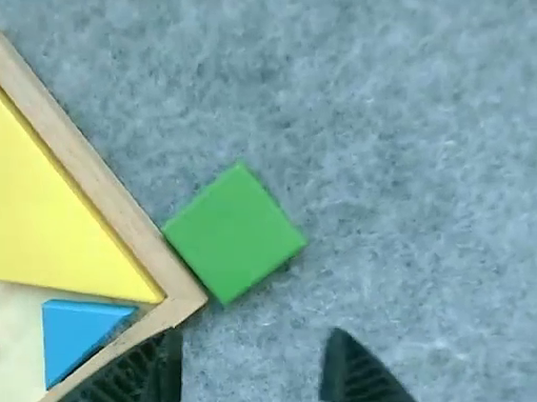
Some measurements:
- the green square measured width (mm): 36
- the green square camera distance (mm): 158
